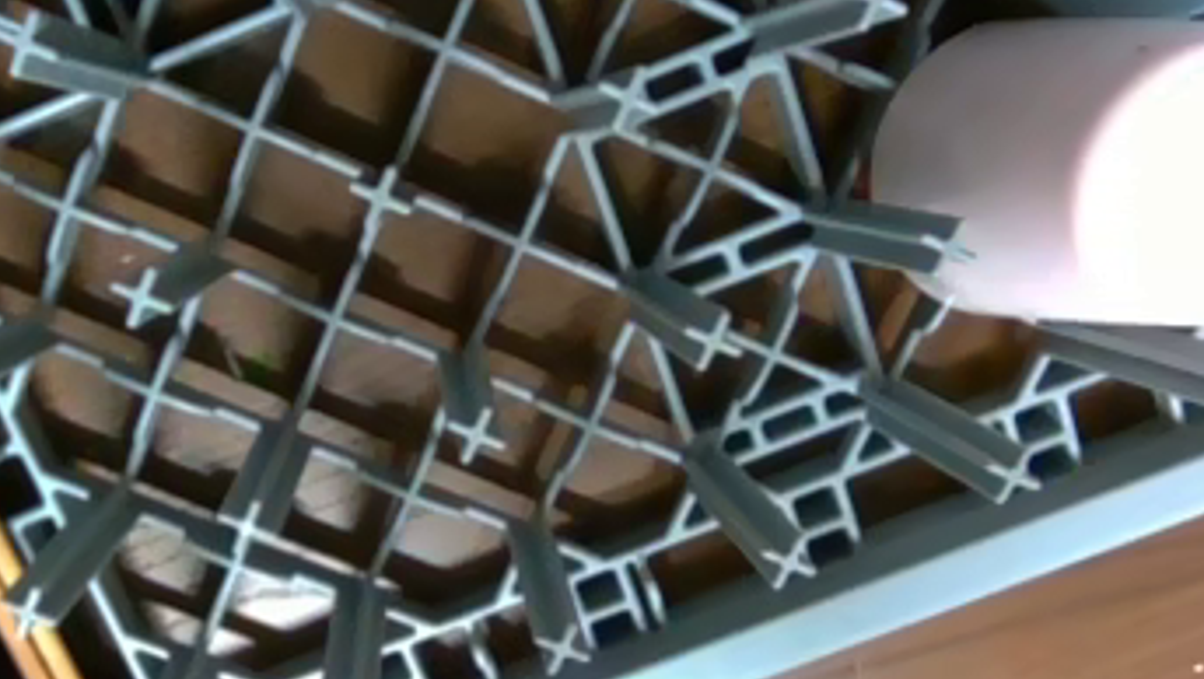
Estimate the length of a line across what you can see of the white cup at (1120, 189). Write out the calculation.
Actual size ~ 6.1 cm
Edges: (1120, 22), (1120, 323)
Size in pixels = 323 - 22 = 301 px
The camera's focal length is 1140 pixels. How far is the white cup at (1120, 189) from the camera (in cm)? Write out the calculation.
Distance = focal length * actual size / size in pixels = 1140 * 6.1 / 301 = 23.1 cm
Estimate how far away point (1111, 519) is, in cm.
31.8
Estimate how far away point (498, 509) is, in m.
0.331
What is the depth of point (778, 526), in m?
0.280
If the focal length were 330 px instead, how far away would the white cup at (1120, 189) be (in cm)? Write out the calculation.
Distance = focal length * actual size / size in pixels = 330 * 6.1 / 301 = 6.7 cm
